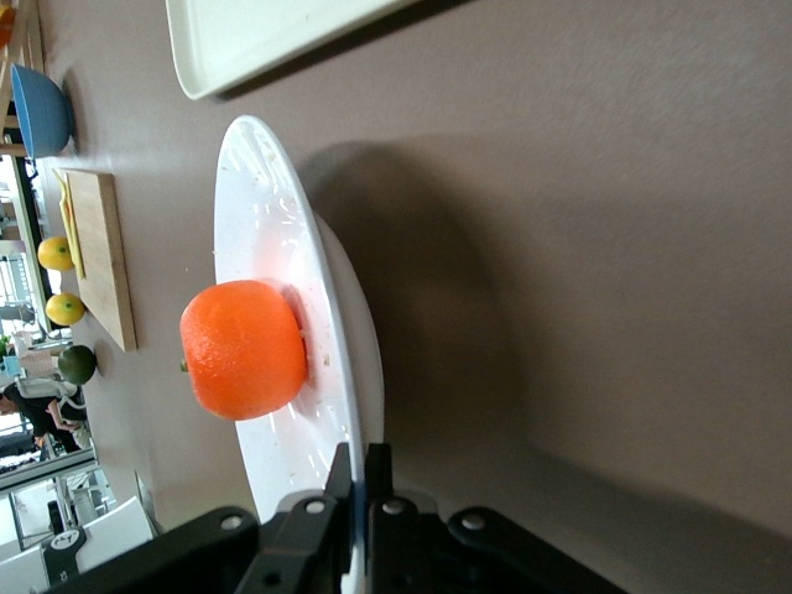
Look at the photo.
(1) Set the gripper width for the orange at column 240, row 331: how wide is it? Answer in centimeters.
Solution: 5.4 cm
